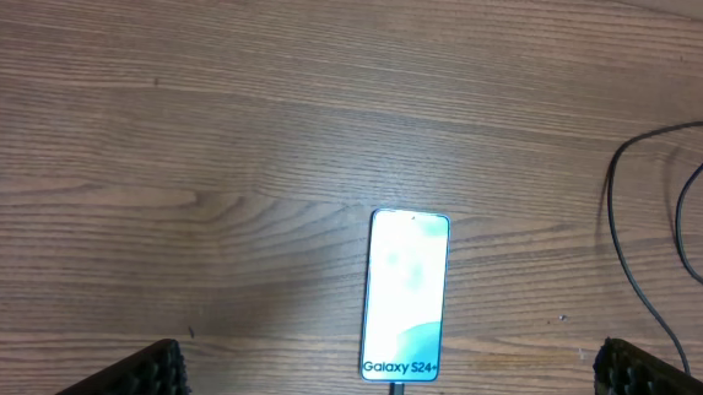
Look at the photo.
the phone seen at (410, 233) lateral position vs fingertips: 1.2 in right
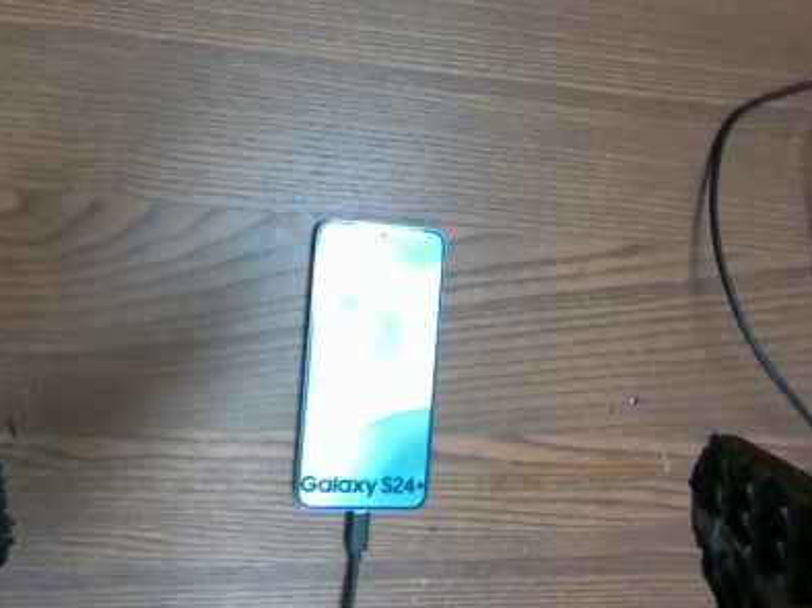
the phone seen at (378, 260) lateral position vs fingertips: 1.1 in right
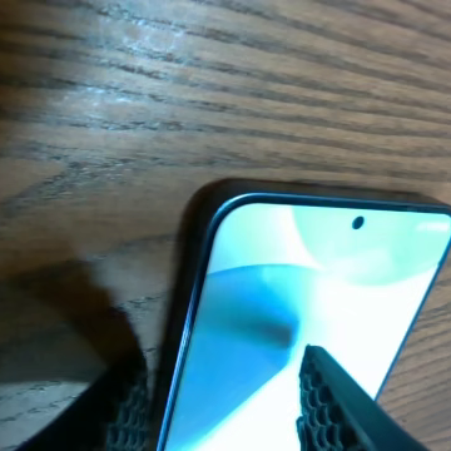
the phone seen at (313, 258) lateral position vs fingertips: 1.0 in right
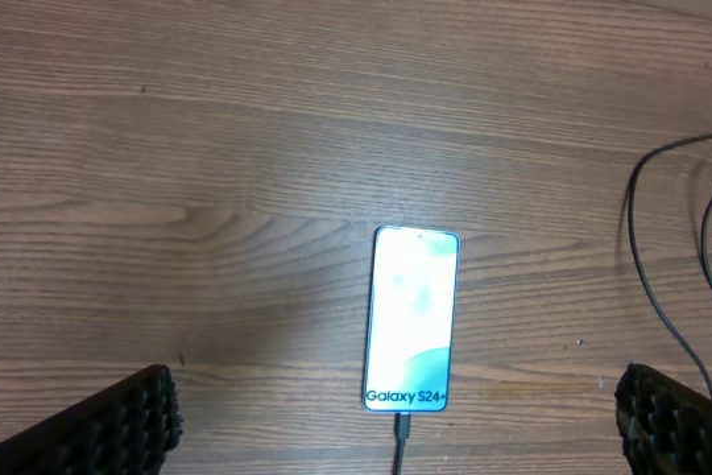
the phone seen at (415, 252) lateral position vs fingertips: 1.1 in right
